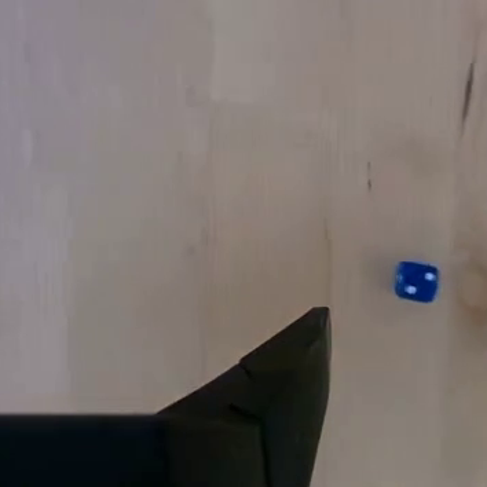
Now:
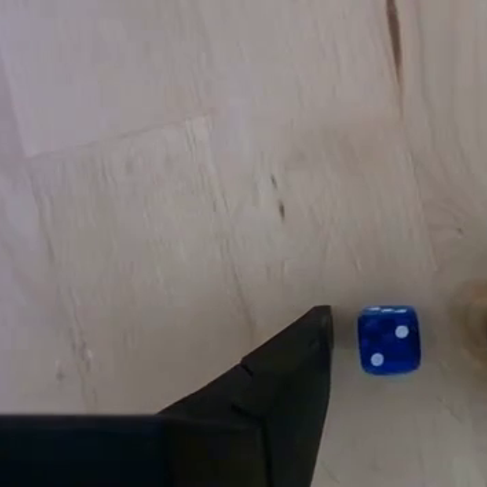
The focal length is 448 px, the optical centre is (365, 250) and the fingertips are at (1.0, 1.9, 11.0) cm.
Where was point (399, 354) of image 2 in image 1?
[425, 289]
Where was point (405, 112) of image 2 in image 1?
[460, 149]
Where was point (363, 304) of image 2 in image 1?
[402, 258]
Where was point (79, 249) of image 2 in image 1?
[231, 175]
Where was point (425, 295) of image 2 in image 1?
[442, 262]
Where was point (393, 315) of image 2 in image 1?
[424, 266]
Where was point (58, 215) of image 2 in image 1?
[223, 149]
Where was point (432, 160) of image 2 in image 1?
[468, 180]
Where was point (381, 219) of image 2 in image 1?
[428, 210]
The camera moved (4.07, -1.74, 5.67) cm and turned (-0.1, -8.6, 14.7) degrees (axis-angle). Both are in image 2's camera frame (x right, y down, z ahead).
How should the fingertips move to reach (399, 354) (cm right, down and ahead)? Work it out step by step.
In image 1: (425, 289)
Lens distortion: small
Corrected for the turn = (425, 289) rotated by (0.1, 8.6, -14.7) degrees = (503, 264)
Parallax in x = 503 - 399 = 104 px
Pixels from centre = 503 - 365 = 138 px
Depth = (focal length * move right - pixels from centre * move ahead) / parallax = (448 * 4.07 - 138 * 5.67) / 104 = (1823.36 - 782.46) / 104 = 1040.9 / 104 = 10.0 cm
Right of the camera = (x - centre x) * depth / focal length = (399 - 365) * 10.0 / 448 = 0.8 cm
Down from the camera = (y - centre y) * depth / focal length = (354 - 250) * 10.0 / 448 = 2.3 cm
From the fingertips = (right, down, depth) - fingertips = (0.8, 2.3, 10.0) - (1.0, 1.9, 11.0) = (-0.2, 0.4, -1.0) cm
Between the fingers? yes
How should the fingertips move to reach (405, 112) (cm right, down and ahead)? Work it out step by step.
In image 1: (460, 149)
Lens distortion: small
Corrected for the turn = (460, 149) rotated by (0.1, 8.6, -14.7) degrees = (502, 114)
Parallax in x = 502 - 405 = 97 px
Pixels from centre = 502 - 365 = 137 px
Depth = (focal length * move right - pixels from centre * move ahead) / parallax = (448 * 4.07 - 137 * 5.67) / 97 = (1823.36 - 776.79) / 97 = 1046.57 / 97 = 10.8 cm
Right of the camera = (x - centre x) * depth / focal length = (405 - 365) * 10.8 / 448 = 1.0 cm
Down from the camera = (y - centre y) * depth / focal length = (112 - 250) * 10.8 / 448 = -3.3 cm
From the fingertips = (right, down, depth) - fingertips = (1.0, -3.3, 10.8) - (1.0, 1.9, 11.0) = (0.0, -5.2, -0.2) cm
Between the fingers? no
